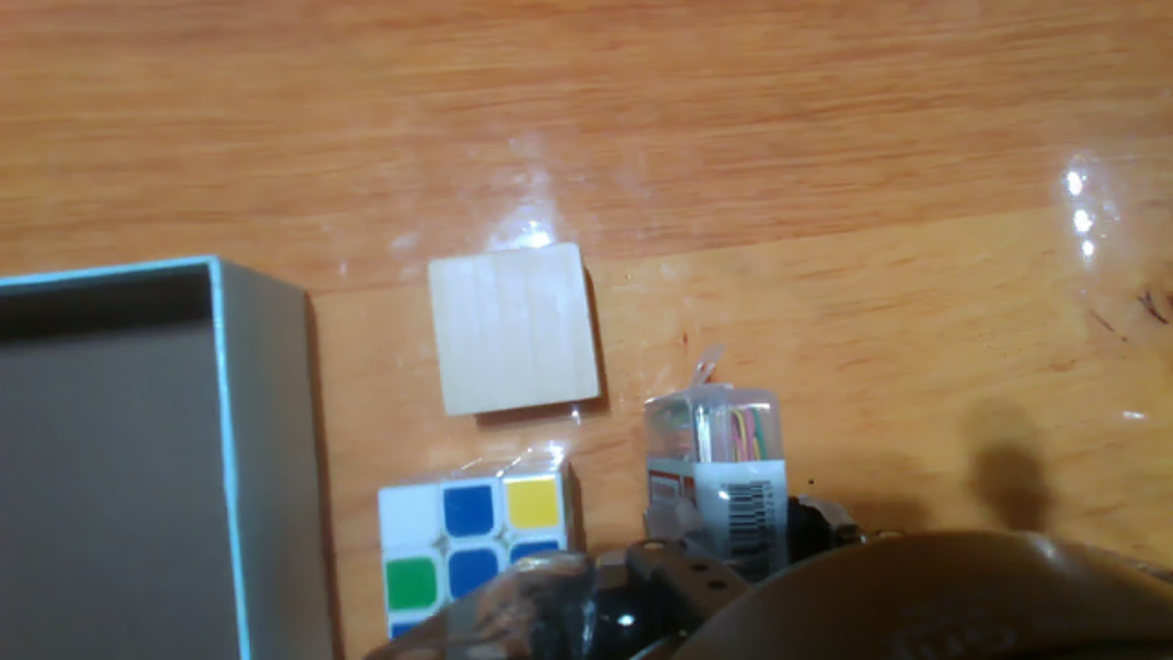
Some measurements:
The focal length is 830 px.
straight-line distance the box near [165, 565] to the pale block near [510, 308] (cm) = 16.1
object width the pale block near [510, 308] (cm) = 4.8
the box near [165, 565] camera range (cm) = 29.8
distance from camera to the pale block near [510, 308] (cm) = 25.9
